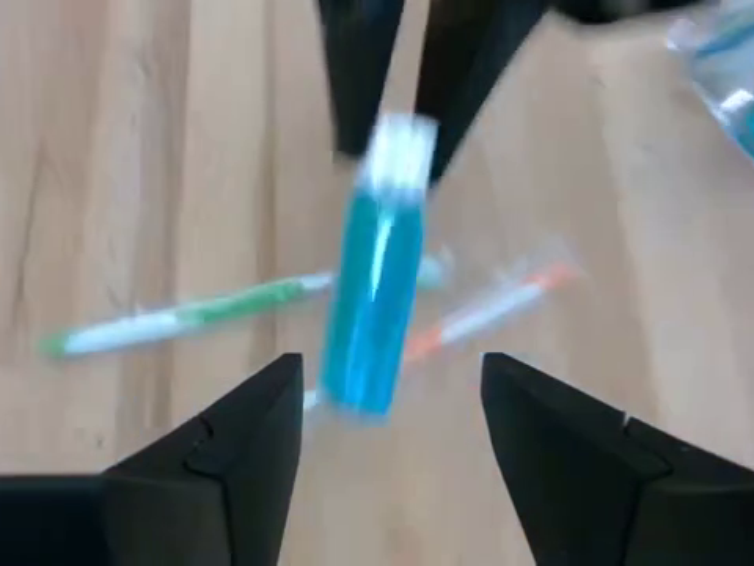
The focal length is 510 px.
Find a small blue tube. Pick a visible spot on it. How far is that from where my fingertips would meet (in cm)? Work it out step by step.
Where the fingertips would meet: pixel (393, 372), depth ~ 10.9 cm
Small blue tube: pixel (384, 230), depth ~ 14.6 cm
Forward = object depth - fingertip depth = 14.6 - 10.9 = 3.7 cm
Right of the fingertips ~ 0.1 cm
Down from the fingertips ~ -3.4 cm
Total distance = sqrt(forward**2 + right**2 + down**2) = sqrt(3.7**2 + 0.1**2 + (-3.4)**2) = 5.0 cm
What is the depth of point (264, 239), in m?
0.25
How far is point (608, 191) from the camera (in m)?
0.28
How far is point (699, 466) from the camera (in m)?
0.06
